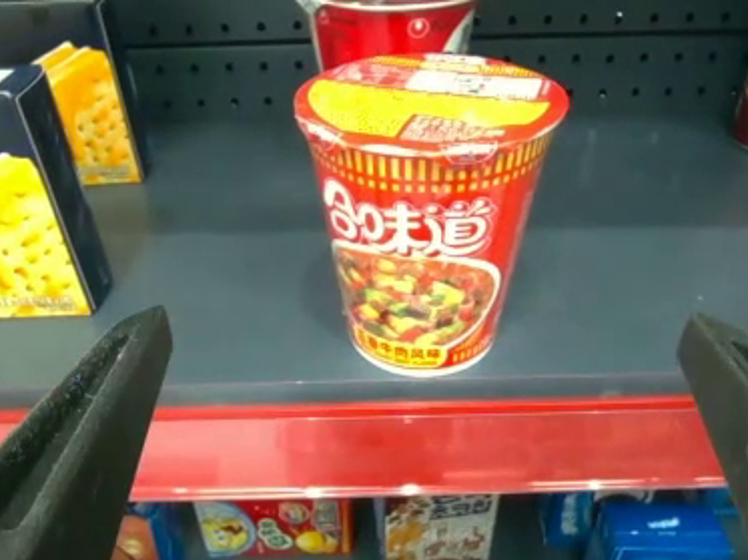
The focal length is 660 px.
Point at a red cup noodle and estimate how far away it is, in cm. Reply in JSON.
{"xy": [428, 221], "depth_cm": 20.4}
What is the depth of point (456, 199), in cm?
19.9
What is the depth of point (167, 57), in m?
0.433
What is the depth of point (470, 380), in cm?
24.9
